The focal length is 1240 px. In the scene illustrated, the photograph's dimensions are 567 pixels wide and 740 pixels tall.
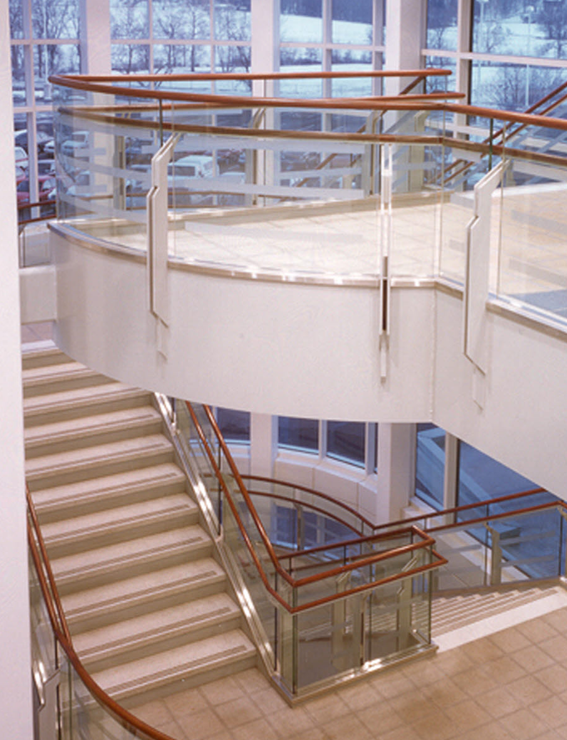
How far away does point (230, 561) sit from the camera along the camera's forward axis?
10204 millimetres

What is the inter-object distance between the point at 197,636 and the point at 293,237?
3286 mm

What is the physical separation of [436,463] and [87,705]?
11.1 m

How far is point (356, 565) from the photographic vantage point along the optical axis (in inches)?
358

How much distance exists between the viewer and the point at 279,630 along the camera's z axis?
923 cm

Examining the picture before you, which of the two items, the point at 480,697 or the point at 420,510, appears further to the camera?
the point at 420,510

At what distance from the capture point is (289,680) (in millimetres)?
9073

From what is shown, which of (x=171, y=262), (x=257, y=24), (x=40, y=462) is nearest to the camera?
(x=171, y=262)

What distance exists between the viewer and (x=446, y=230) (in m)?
7.86

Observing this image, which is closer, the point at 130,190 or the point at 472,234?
the point at 472,234

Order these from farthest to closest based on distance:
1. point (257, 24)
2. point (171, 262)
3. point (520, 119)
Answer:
1. point (257, 24)
2. point (171, 262)
3. point (520, 119)

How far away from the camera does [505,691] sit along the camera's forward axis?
911 cm

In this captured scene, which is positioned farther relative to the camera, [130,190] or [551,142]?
[130,190]

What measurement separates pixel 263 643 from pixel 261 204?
3396 mm

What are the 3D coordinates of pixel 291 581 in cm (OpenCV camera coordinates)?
(6, 158, 914)

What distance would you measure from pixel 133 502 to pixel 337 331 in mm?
3292

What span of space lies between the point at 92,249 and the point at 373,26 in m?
10.9

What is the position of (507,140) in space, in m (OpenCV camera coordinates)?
(1.34, -1.37, 7.42)

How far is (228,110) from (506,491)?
449 inches

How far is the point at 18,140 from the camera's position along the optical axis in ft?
59.7

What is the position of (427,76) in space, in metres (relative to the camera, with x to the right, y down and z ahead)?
(1.65, -3.33, 14.24)

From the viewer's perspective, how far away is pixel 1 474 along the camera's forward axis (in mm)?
5850

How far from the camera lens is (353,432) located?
2074 cm
